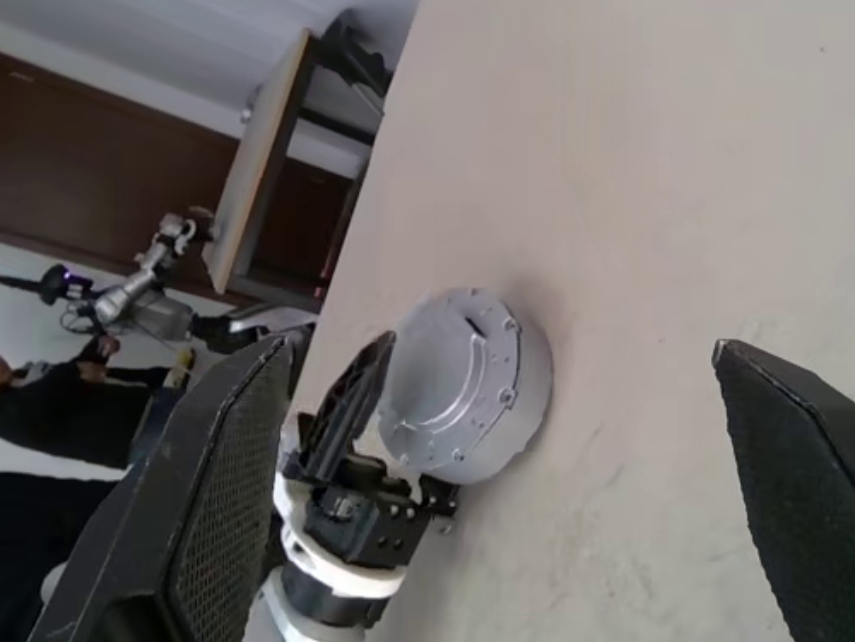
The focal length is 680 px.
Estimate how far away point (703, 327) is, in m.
0.229
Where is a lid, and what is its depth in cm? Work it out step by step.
Position in the image: (460, 382)
Edges: (442, 479), (492, 294)
Apparent size = √((492 - 442)² + (479 - 294)²) = 192 px
Real size ≈ 8.6 cm
Distance = focal length × real size / apparent size = 680 × 8.6 / 192 = 30.5 cm
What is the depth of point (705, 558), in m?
0.206
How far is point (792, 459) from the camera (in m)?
0.080
